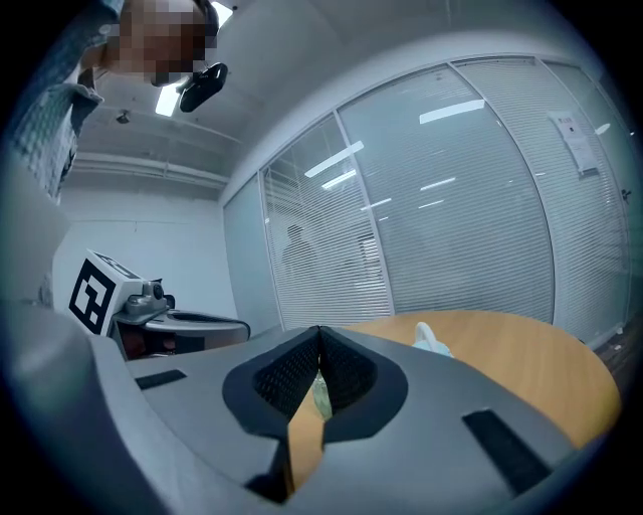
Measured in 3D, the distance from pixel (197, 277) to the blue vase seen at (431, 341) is 2.52 meters.
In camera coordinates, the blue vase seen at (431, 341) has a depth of 0.16 meters.
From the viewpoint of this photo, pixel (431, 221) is 0.74 meters away.
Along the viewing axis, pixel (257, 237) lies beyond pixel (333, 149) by 0.56 meters.
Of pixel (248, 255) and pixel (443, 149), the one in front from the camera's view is pixel (443, 149).
